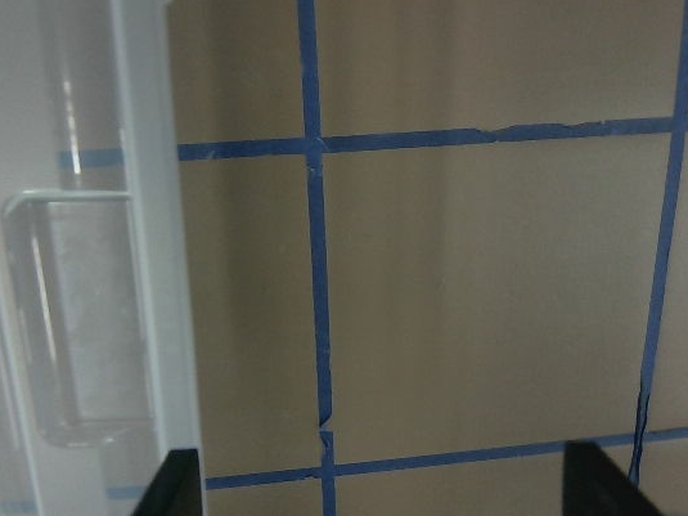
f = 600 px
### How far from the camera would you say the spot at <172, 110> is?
approximately 35 centimeters

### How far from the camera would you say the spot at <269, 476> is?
approximately 44 centimeters

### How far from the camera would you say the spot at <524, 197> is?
approximately 39 centimeters

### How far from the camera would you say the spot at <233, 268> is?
approximately 39 centimeters

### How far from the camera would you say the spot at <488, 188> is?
approximately 39 centimeters

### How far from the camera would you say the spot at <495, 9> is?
approximately 35 centimeters

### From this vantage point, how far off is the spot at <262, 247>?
approximately 38 centimeters

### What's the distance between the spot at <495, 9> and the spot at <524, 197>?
approximately 12 centimeters

